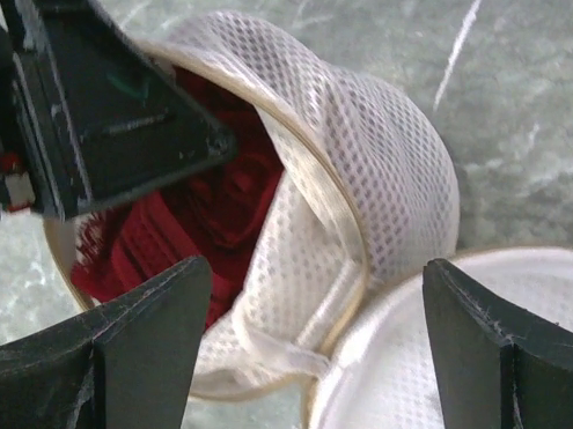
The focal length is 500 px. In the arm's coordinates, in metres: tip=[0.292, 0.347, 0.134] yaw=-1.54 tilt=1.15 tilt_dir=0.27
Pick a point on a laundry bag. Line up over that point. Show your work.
Laundry bag: pixel (321, 216)
Going straight down, the gripper lands at: (369, 280)
Error right in the picture ≈ -0.009 m
Error up in the picture ≈ 0.020 m
Picture right, in the arm's axes = (cos(yaw), sin(yaw)) = (cos(-1.54), sin(-1.54)) = (0.031, -1.000)
Picture up, in the arm's axes = (-sin(yaw), cos(yaw)) = (1.000, 0.031)
Move = error right * picture right + error up * picture up = -0.009 * (0.031, -1.000) + 0.020 * (1.000, 0.031) = (0.020, 0.010) m
Goal = tip + move = (0.292, 0.347) + (0.020, 0.010) = (0.312, 0.357) m
Length of the move = sqrt(0.020^2 + 0.010^2) = 0.022 m
Lined up before the move (within 0.02 m)? 0.022 >= 0.02, so no
